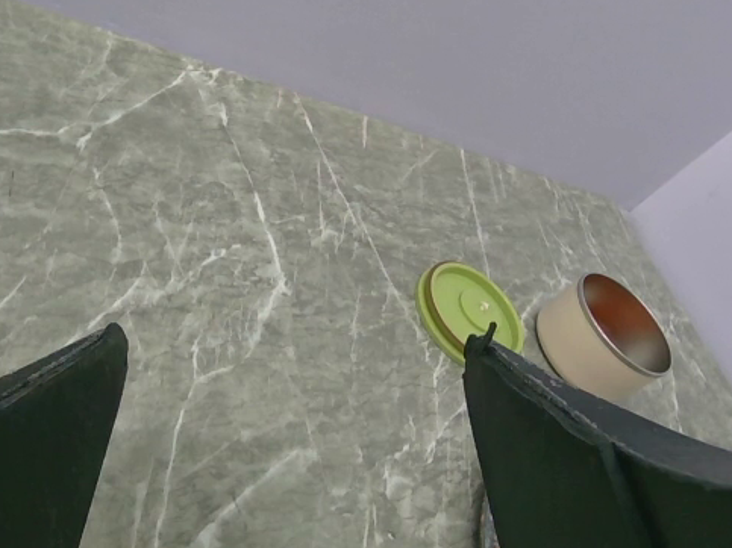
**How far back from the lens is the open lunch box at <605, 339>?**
53.8 cm

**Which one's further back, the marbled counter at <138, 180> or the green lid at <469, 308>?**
the green lid

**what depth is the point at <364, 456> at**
39.8 cm

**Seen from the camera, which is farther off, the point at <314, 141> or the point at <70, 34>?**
the point at <314, 141>

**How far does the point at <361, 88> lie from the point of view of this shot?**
65.4 cm

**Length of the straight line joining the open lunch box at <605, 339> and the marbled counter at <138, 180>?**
41.4 cm

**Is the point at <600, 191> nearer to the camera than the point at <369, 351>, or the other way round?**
the point at <369, 351>

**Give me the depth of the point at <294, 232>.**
49.3 cm

